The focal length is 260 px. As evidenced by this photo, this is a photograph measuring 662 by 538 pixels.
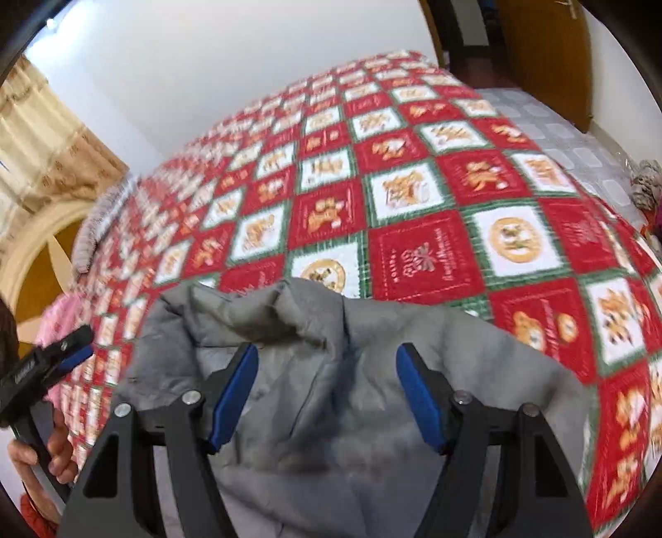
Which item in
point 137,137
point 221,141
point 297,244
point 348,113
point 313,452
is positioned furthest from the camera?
point 137,137

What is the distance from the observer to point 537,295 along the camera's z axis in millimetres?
142

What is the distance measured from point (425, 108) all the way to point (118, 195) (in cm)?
159.6

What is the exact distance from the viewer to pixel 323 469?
12.1 centimetres

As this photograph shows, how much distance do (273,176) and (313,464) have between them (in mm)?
383

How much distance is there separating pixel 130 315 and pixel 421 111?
63.1cm

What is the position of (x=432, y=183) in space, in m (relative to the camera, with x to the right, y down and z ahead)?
(0.113, -0.104, 0.235)

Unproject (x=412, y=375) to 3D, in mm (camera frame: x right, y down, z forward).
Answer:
(32, 34, 84)

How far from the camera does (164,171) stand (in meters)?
0.909

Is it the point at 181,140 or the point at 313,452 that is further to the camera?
the point at 181,140

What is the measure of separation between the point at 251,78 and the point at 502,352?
206.8 centimetres

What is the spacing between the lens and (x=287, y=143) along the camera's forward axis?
16.86 inches

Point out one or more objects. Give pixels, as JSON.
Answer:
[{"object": "pink cloth", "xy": [66, 319]}, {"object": "jacket", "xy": [339, 414]}]

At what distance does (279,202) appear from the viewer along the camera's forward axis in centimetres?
32.8

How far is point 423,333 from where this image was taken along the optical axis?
150mm

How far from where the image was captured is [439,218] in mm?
212

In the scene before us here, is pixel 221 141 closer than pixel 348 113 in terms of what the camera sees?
No

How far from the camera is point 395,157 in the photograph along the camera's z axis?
0.921ft
